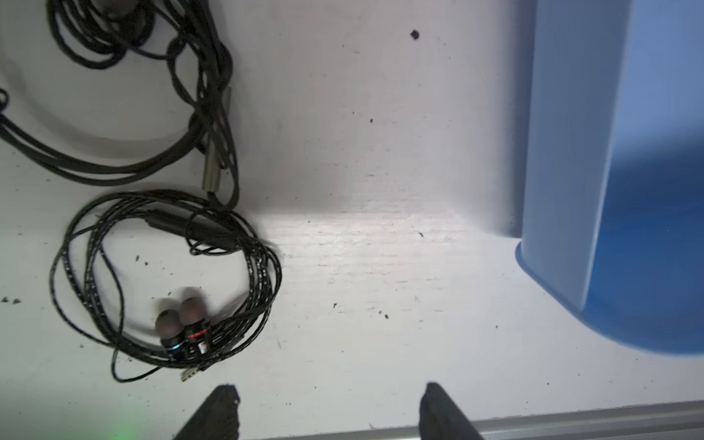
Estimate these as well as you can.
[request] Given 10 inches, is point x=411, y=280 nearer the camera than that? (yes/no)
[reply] yes
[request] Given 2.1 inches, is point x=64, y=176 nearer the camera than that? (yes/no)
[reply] no
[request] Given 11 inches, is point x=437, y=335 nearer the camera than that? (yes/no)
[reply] yes
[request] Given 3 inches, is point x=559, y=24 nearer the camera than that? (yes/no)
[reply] no
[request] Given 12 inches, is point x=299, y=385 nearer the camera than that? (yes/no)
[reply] yes
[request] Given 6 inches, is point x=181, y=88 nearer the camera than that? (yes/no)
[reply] yes
